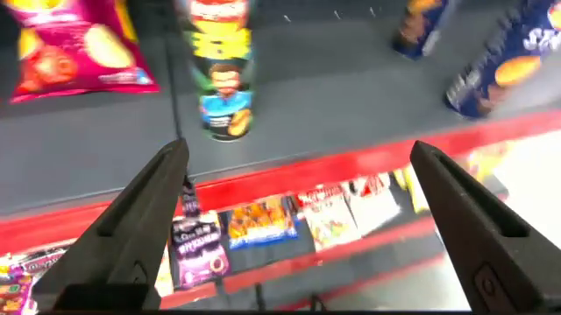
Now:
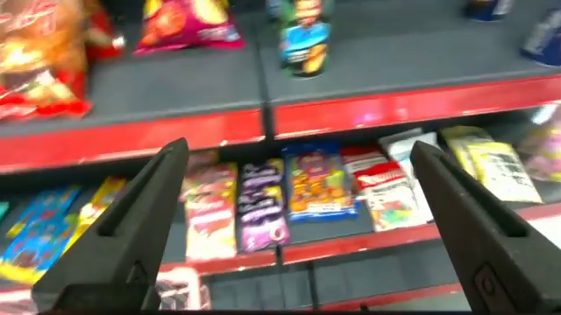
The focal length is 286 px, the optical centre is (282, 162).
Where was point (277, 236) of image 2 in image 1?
[216, 267]
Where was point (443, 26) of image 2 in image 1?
[374, 64]
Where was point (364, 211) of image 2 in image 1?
[304, 230]
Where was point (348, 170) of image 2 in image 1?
hidden
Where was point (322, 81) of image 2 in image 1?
[248, 144]
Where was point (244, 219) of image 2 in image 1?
[180, 251]
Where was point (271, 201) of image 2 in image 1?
[208, 228]
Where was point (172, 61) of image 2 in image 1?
[66, 114]
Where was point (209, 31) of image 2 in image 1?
[114, 75]
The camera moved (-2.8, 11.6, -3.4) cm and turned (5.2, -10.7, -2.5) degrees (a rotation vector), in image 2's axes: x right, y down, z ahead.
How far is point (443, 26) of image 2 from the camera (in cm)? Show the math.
Match in image 1: (374, 64)
Lens distortion: small
Without the rotation = (374, 64) rotated by (-5.2, 10.7, 2.5) degrees = (438, 91)
Parallax in y = 91 - 26 = 65 px
Pixels from centre = 91 - 162 = -71 px
Depth = (focal length * move down - pixels from centre * move ahead) / parallax = (286 * 11.6 - (-71) * (-3.4)) / 65 = (3317.6 - 241.4) / 65 = 3076.2 / 65 = 47.3 cm
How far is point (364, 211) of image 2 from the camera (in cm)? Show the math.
Match in image 1: (304, 230)
Lens distortion: small
Without the rotation = (304, 230) rotated by (-5.2, 10.7, 2.5) degrees = (357, 263)
Parallax in y = 263 - 211 = 52 px
Pixels from centre = 263 - 162 = 101 px
Depth = (focal length * move down - pixels from centre * move ahead) / parallax = (286 * 11.6 - 101 * (-3.4)) / 52 = (3317.6 - (-343.4)) / 52 = 3661 / 52 = 70.4 cm
